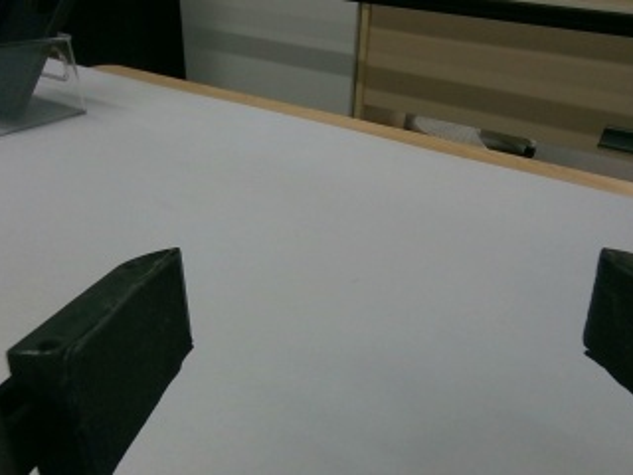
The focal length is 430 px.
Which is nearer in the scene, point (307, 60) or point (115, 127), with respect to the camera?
point (115, 127)

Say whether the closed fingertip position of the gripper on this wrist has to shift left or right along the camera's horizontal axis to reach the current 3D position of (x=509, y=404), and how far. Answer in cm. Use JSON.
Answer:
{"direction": "right", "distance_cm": 6.6}

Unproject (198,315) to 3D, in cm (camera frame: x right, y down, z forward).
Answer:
(-5.9, 3.9, 22.2)

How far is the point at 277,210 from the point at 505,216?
0.548ft

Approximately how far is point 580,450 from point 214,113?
17.22 inches

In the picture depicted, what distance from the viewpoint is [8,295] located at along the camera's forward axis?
231 millimetres

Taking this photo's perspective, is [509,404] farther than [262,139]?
No

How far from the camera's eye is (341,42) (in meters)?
1.441

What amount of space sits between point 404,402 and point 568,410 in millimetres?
70

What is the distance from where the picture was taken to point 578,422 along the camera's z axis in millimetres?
170

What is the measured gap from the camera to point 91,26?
4.515 feet

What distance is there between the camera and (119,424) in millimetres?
70

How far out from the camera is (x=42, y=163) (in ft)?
1.188

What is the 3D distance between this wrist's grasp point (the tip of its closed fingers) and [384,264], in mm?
150

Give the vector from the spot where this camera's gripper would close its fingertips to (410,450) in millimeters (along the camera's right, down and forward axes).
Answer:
(19, 75, 50)

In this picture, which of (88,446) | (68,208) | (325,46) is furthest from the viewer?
(325,46)

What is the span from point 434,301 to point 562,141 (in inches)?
51.05

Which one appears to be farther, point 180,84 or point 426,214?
point 180,84

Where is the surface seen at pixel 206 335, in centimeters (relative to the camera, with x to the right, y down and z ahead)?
(-5.2, 4.7, 21.1)

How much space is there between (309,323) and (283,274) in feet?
0.139

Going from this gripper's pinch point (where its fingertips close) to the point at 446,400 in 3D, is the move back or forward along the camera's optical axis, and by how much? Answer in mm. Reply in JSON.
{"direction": "forward", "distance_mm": 68}

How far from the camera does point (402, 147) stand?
0.413m

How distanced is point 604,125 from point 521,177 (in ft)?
3.587

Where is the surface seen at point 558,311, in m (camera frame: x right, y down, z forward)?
(0.133, 0.041, 0.226)

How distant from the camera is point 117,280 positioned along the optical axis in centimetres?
7.9

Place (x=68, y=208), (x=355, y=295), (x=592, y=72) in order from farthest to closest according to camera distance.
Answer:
(x=592, y=72) → (x=68, y=208) → (x=355, y=295)

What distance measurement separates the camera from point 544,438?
16.5 cm
